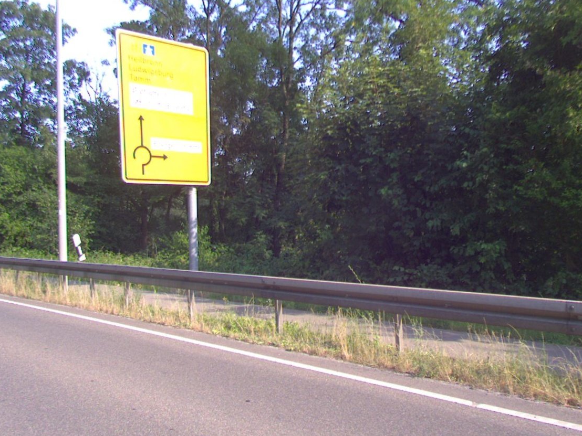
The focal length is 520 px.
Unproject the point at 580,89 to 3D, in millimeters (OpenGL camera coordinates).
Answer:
(4256, 1839, -7705)

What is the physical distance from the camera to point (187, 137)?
12839 mm

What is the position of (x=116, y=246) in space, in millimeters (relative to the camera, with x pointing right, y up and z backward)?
(-9860, -1578, -29601)

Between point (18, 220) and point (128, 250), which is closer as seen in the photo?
point (18, 220)

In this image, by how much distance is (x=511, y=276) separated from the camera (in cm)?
876

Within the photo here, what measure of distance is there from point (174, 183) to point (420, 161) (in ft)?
19.7

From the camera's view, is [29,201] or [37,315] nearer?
[37,315]

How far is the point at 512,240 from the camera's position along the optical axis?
9.05 m

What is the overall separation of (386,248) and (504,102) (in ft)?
12.2

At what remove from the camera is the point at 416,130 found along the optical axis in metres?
9.75

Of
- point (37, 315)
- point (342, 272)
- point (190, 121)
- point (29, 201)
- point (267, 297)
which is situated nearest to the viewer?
point (267, 297)

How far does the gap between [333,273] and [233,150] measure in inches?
690

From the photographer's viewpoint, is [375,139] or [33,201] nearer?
[375,139]

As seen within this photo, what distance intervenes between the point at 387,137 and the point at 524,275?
140 inches

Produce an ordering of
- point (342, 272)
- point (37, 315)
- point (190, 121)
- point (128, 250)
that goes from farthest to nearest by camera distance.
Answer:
point (128, 250) > point (190, 121) > point (342, 272) > point (37, 315)

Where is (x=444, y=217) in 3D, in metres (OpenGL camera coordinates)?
(3.05, 0.01, -10.37)

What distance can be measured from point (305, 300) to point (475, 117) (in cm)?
542

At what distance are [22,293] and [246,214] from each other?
11449 mm

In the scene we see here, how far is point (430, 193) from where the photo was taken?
9.64m

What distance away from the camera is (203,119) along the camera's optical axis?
13.2 m

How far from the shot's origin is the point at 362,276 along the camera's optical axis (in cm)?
1137

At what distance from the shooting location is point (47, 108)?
32.5 metres

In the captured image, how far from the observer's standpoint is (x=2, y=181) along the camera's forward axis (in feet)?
89.9
